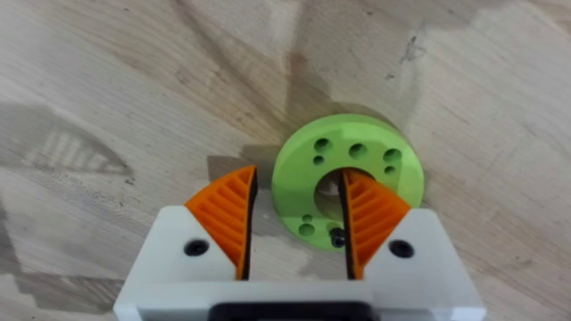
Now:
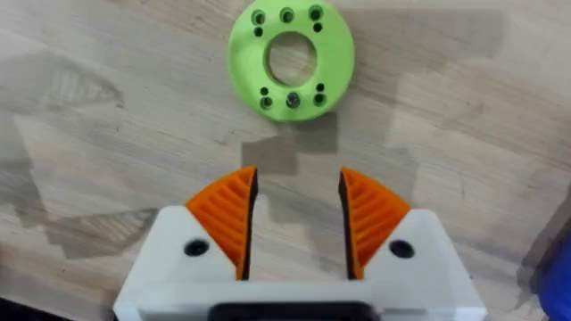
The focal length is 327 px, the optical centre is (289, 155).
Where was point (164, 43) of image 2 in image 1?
[199, 131]
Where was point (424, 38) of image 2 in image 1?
[498, 192]
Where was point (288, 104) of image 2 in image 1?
[333, 235]
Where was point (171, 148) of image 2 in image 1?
hidden
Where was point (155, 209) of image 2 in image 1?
hidden
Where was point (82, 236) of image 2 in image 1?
[60, 292]
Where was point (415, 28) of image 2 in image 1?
[493, 180]
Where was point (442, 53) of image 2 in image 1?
[511, 209]
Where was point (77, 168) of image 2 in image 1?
[64, 230]
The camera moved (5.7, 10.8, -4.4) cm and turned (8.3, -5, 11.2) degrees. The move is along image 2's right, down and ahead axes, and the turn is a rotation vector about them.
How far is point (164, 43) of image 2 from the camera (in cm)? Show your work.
Match in image 1: (199, 131)
Lens distortion: small
Corrected for the turn = (199, 131) rotated by (-8.3, 5, -11.2) degrees = (230, 193)
Parallax in y = 193 − 43 = 150 px
Pixels from centre = 193 − 155 = 38 px
Depth = (focal length × move down − pixels from centre × move ahead) ÷ parallax = (327 × 10.8 − 38 × (-4.4)) ÷ 150 = (3531.6 − (-167.2)) ÷ 150 = 3698.8 ÷ 150 = 24.7 cm
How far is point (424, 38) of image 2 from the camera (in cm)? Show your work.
Match in image 1: (498, 192)
Lens distortion: small
Corrected for the turn = (498, 192) rotated by (-8.3, 5, -11.2) degrees = (553, 196)
Parallax in y = 196 − 38 = 158 px
Pixels from centre = 196 − 155 = 41 px
Depth = (focal length × move down − pixels from centre × move ahead) ÷ parallax = (327 × 10.8 − 41 × (-4.4)) ÷ 158 = (3531.6 − (-180.4)) ÷ 158 = 3712 ÷ 158 = 23.5 cm
